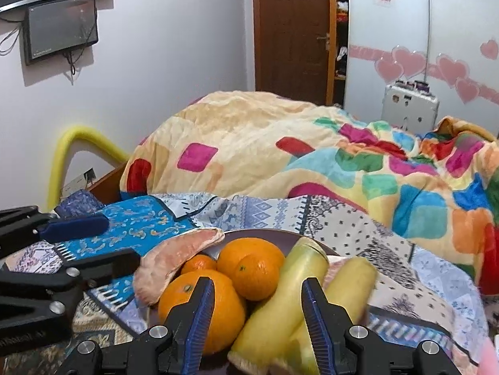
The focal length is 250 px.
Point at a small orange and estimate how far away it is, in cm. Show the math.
Position in the image: (201, 262)
Opposite edges: (183, 264), (215, 261)
Size in pixels = sqrt((215 - 183)^2 + (264 - 261)^2) = 32 px
True size ≈ 2.9 cm
Depth = focal length * true size / size in pixels = 250 * 2.9 / 32 = 22.7 cm
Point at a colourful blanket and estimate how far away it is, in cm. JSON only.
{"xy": [449, 189], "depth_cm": 44.9}
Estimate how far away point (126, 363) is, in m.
0.064
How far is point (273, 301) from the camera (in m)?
0.171
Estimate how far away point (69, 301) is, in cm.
8.9
